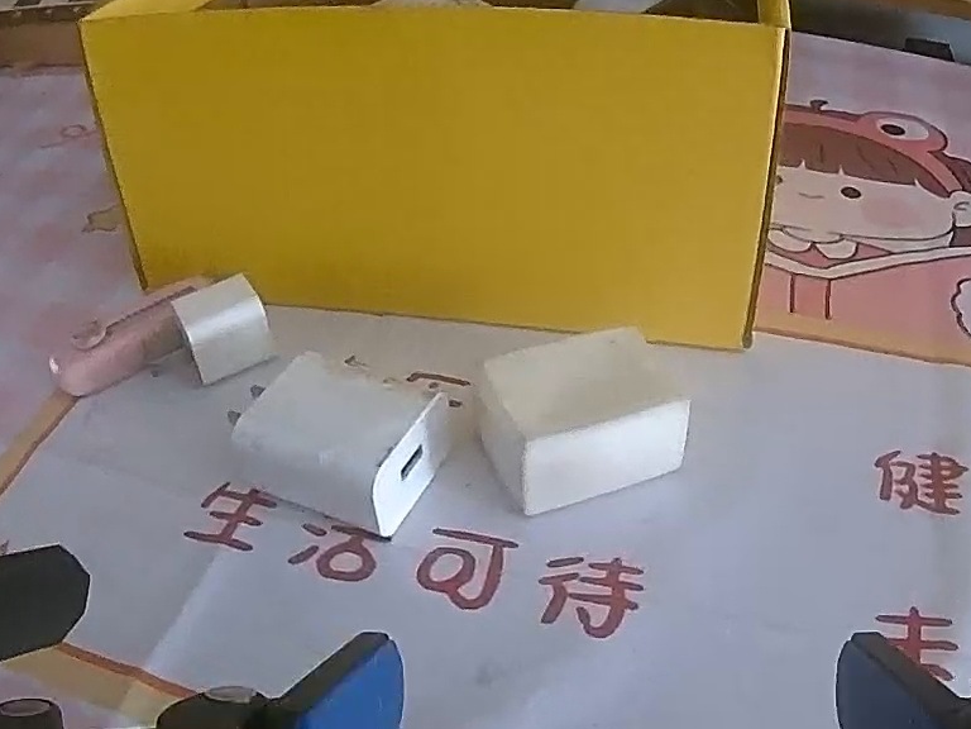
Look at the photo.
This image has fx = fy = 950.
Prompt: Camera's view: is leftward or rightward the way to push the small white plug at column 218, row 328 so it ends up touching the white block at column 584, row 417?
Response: rightward

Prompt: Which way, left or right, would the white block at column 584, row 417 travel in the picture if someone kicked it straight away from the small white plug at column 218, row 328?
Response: right

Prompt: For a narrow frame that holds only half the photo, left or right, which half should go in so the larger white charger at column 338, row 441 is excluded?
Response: right

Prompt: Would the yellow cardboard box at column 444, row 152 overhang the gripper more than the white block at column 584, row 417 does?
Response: yes

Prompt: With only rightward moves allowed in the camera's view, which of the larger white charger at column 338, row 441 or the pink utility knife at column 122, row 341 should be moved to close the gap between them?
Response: the pink utility knife

